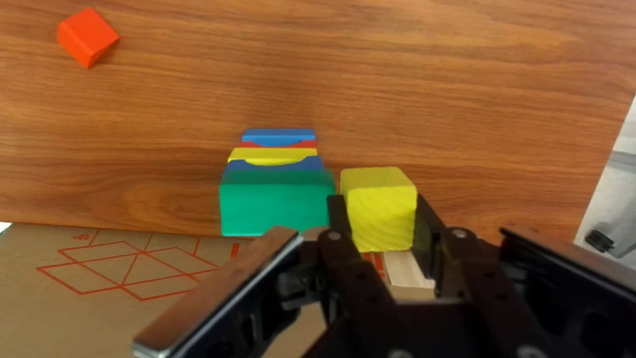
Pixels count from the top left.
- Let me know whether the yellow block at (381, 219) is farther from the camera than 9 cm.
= Yep
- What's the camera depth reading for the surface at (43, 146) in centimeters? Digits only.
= 32.4
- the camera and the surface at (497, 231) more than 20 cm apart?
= Yep
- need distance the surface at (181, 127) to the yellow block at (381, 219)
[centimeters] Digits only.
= 22.9
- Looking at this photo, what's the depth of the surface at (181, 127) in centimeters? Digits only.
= 32.1
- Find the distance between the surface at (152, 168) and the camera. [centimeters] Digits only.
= 33.4
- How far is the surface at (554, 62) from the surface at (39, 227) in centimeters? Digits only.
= 50.0
